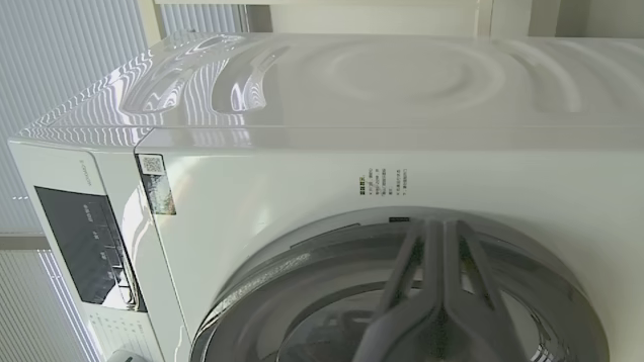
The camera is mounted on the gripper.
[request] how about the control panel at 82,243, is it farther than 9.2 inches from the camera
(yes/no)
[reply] yes
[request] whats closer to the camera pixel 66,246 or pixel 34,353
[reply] pixel 66,246
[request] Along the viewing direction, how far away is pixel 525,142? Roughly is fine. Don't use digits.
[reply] seventeen inches
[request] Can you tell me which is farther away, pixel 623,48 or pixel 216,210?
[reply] pixel 623,48
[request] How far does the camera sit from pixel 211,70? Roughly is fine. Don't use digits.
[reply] twenty-five inches
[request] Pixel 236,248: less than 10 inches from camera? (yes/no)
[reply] no
